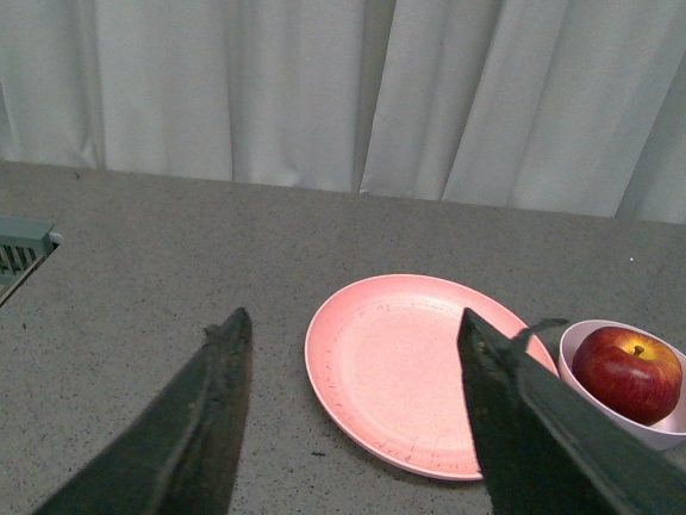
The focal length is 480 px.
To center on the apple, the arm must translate right.
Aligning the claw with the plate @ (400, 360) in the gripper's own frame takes 8.3 centimetres right and 26.5 centimetres down.
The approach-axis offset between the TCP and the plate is 25.6 centimetres.
